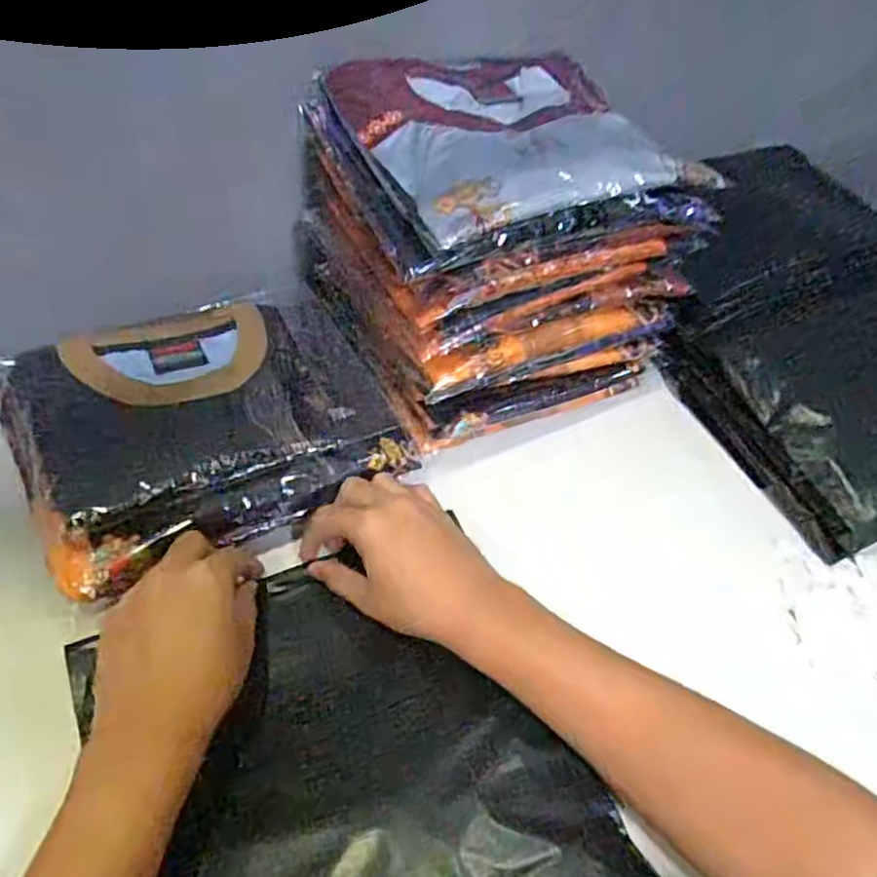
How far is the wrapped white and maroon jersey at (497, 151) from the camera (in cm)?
49.2
